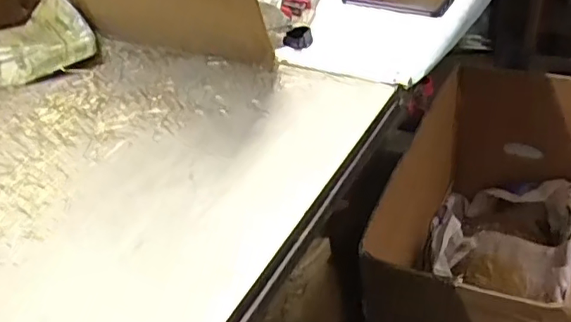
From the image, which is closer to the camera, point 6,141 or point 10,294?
point 10,294

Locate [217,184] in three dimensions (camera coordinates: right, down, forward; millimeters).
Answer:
(-71, 25, 606)

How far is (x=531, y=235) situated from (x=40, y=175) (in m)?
1.226

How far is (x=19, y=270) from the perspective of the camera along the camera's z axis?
0.545 meters

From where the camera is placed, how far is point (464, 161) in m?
1.426

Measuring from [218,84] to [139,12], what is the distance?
0.208 m

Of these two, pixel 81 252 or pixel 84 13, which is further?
pixel 84 13

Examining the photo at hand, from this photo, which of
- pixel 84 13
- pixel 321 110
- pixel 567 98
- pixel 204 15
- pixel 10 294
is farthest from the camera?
pixel 567 98

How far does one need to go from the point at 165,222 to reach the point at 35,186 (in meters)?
0.175

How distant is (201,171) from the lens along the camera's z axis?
2.044ft

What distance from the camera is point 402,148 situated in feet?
5.343

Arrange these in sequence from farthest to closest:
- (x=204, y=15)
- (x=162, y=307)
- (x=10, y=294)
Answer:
1. (x=204, y=15)
2. (x=10, y=294)
3. (x=162, y=307)

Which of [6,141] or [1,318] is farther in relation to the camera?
[6,141]

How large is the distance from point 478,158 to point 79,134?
1.035 metres

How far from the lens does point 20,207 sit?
615 millimetres

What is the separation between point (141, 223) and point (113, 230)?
0.027 meters

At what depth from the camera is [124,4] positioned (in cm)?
86.7

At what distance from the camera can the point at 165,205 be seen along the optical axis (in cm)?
58.2

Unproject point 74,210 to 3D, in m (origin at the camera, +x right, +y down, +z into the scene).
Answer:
(-0.213, 0.051, 0.597)

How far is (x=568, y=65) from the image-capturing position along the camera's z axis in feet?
6.576

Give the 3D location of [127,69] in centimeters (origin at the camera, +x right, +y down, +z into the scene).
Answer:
(-21.8, -12.7, 81.9)

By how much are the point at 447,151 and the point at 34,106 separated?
90.5cm

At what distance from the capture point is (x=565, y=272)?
1.105m
